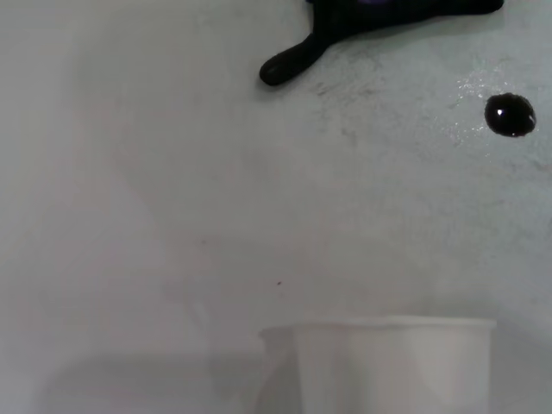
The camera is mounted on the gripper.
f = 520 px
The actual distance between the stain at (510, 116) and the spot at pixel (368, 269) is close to 4.2 inches.
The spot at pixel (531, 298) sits 9.4 inches from the camera.
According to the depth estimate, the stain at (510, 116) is 10.5 inches from the camera.
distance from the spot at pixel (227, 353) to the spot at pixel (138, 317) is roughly 1.8 inches
